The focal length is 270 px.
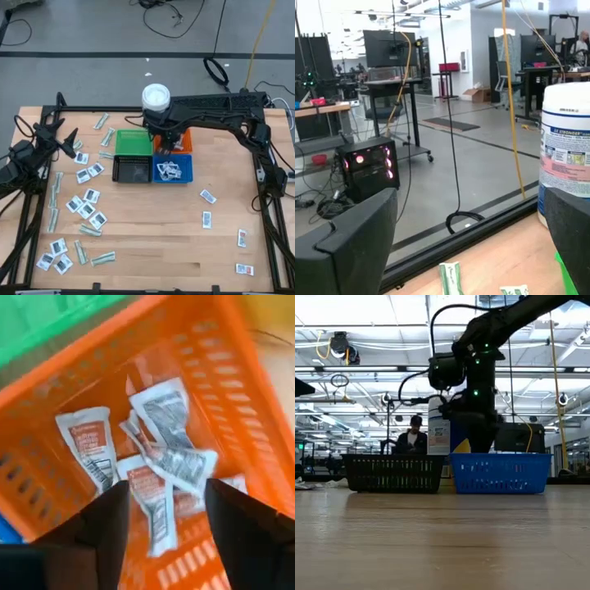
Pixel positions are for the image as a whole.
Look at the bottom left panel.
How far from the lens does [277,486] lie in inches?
5.64

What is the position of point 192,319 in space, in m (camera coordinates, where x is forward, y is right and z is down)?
(0.116, 0.020, -0.053)

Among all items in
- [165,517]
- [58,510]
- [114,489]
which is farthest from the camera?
[165,517]

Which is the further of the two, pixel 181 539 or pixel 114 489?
pixel 181 539

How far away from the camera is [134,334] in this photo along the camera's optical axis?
111mm

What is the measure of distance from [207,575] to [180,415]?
0.309ft

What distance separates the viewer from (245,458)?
15.3cm

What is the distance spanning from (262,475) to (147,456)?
0.065m

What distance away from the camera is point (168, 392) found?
0.478ft

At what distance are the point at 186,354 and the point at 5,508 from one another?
0.109m

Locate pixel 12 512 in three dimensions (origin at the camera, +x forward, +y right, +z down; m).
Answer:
(0.097, -0.050, 0.026)

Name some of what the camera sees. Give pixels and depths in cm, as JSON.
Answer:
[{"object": "orange bin", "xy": [263, 418], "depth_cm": 11.5}]

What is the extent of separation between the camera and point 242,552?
0.075 metres

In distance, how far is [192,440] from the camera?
0.525 feet

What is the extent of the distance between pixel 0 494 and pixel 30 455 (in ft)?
0.116

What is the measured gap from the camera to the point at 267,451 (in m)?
0.130

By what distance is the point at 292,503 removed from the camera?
140 mm

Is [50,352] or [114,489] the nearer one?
[114,489]
